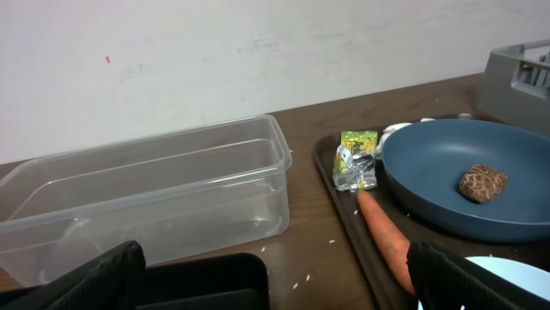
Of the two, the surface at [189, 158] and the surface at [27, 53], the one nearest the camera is the surface at [189, 158].
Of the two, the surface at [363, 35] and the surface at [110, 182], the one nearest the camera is the surface at [110, 182].
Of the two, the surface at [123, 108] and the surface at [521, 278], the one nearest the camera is the surface at [521, 278].
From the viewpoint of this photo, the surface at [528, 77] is 41.8 centimetres away.
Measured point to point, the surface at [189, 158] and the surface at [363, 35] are 43.7 centimetres apart.
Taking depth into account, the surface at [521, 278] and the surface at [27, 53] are 74.4 centimetres apart.
